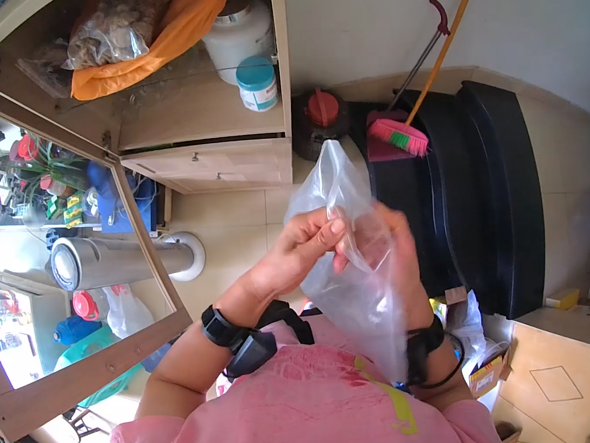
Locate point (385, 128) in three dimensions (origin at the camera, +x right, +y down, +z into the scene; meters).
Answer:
(0.501, -0.491, 1.340)

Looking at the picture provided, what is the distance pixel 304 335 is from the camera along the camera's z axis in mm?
446

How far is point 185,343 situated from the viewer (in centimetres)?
29.4

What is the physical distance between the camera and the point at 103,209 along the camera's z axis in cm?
106.9

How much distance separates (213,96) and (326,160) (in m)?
0.689

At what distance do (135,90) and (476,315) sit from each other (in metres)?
1.812

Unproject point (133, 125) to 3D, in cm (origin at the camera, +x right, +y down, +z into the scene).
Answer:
(-56.9, -34.2, 78.8)

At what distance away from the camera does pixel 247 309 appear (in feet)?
0.994

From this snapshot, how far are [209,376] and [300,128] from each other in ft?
3.820

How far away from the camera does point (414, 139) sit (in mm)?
1364

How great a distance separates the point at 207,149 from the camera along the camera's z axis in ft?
2.672

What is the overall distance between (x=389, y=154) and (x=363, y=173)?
0.195 metres

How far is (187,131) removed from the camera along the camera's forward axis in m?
0.795

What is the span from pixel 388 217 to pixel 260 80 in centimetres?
51.2

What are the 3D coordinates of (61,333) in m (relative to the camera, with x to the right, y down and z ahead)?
(-1.390, 0.724, 1.067)

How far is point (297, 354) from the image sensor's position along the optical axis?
0.357 metres

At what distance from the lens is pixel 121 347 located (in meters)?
0.402
